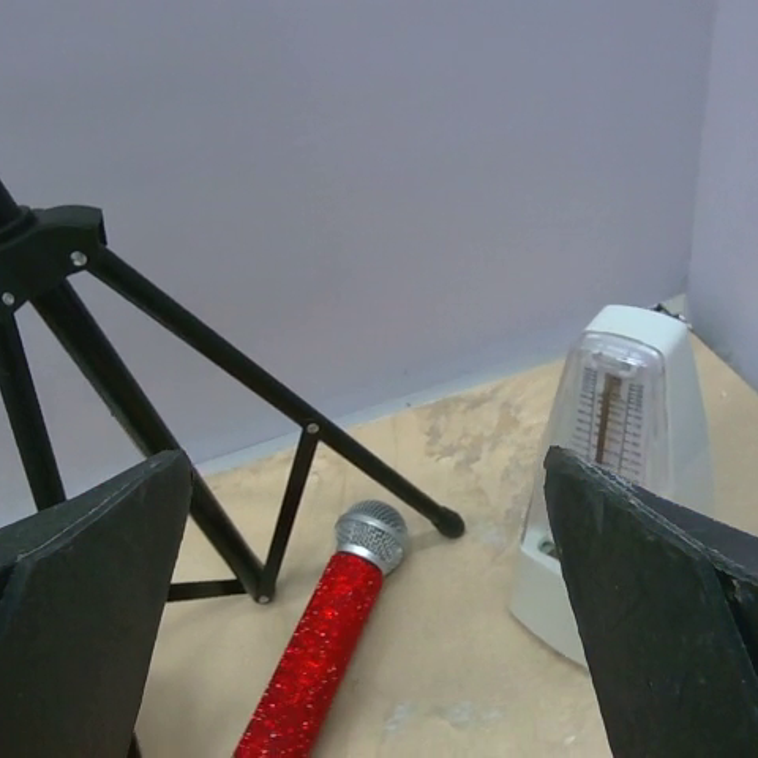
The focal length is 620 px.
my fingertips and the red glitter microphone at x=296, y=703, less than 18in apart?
yes
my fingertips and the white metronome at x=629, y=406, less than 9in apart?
yes
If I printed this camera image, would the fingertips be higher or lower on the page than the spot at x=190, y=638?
higher
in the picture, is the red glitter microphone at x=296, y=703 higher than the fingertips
no
